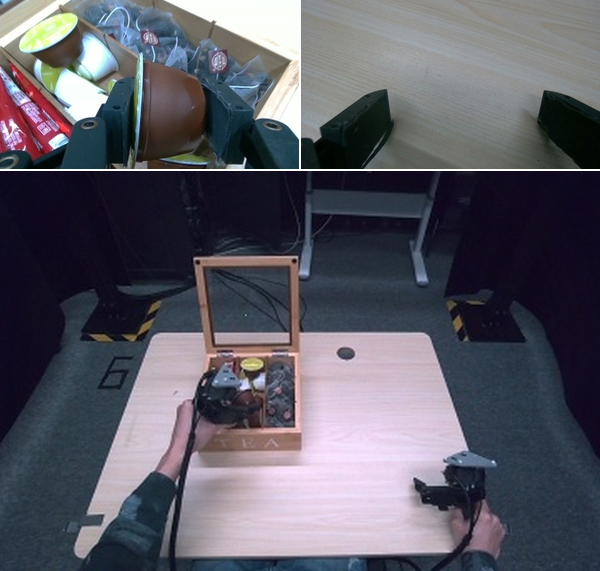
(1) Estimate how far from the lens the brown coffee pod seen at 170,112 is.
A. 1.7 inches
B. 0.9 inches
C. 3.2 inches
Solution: C
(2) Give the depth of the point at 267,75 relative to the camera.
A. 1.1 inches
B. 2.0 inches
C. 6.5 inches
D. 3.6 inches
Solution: C
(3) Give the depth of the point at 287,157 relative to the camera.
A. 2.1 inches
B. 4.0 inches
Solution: A
